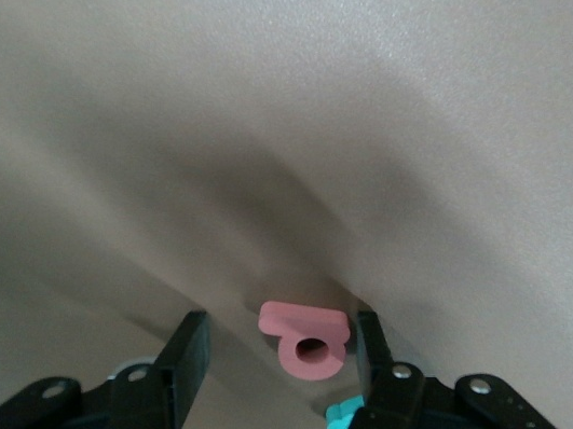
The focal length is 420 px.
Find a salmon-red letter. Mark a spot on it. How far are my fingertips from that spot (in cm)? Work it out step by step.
Where the fingertips would meet: pixel (282, 332), depth ≈ 16.4 cm
Salmon-red letter: pixel (296, 319), depth ≈ 14.4 cm
Forward = object depth - fingertip depth = 14.4 - 16.4 = -2.0 cm
Right of the fingertips ≈ 0.6 cm
Down from the fingertips ≈ -1.2 cm
Distance = √(forward² + right² + down²) = √((-2.0)² + 0.6² + (-1.2)²) = 2.4 cm
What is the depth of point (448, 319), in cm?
15.2
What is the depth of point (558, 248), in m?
0.14
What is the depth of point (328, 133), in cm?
13.6
